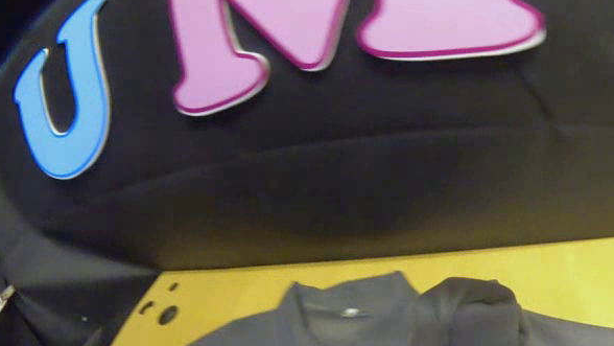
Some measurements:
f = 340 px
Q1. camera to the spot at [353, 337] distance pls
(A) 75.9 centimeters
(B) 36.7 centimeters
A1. (B)

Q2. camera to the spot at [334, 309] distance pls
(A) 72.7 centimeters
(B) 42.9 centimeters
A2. (B)

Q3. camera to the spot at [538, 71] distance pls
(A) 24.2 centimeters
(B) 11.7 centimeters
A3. (A)

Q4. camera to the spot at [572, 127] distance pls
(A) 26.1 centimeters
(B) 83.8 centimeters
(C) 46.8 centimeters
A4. (A)

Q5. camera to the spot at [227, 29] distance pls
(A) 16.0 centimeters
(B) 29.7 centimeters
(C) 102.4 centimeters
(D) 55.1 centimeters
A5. (B)

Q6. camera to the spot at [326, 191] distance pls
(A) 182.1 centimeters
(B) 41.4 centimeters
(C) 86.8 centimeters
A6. (B)

